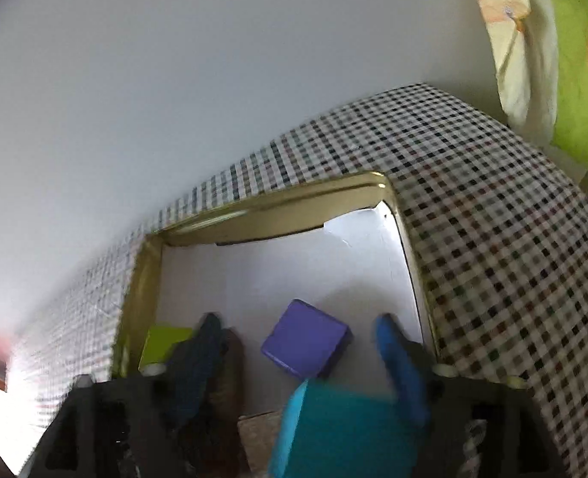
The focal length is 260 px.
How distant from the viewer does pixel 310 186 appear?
0.550 feet

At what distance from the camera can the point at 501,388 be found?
0.05 meters

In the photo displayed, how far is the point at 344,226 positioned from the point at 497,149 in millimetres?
177

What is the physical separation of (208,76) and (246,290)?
0.727ft

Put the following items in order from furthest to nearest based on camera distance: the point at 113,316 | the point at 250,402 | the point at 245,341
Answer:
the point at 113,316 → the point at 245,341 → the point at 250,402

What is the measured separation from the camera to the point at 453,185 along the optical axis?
0.601 feet

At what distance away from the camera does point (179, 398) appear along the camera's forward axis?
64 mm

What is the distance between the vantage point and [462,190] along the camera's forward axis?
6.99 inches

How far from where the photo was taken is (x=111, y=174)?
10.34 inches

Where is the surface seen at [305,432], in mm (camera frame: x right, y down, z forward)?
(4, 64, 69)

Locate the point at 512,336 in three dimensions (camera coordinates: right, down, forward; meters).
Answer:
(0.130, 0.057, 0.108)

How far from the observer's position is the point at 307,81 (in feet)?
0.87

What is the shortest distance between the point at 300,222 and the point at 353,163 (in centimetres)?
8.8

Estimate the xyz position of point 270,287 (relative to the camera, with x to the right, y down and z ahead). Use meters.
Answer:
(-0.017, 0.034, 0.182)

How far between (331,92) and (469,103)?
0.870ft

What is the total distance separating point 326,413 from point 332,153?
23.3 centimetres

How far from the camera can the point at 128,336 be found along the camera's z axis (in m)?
0.16

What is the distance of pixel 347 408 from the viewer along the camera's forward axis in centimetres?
7.8

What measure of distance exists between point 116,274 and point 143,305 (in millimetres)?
150

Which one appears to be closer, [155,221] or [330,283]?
[330,283]

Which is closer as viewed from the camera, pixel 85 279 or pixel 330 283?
pixel 330 283

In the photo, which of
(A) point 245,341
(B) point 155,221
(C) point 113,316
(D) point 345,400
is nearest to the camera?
(D) point 345,400

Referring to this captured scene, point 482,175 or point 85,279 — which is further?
point 85,279
